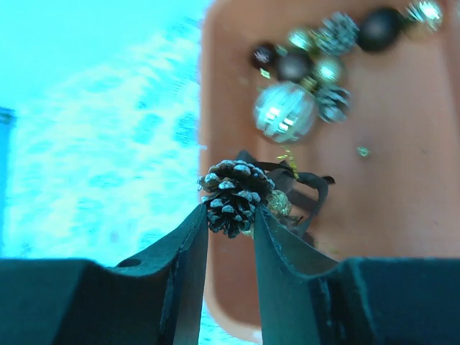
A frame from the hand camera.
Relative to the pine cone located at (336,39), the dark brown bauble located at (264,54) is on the left in the image.
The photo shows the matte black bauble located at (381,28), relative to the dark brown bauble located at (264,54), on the right.
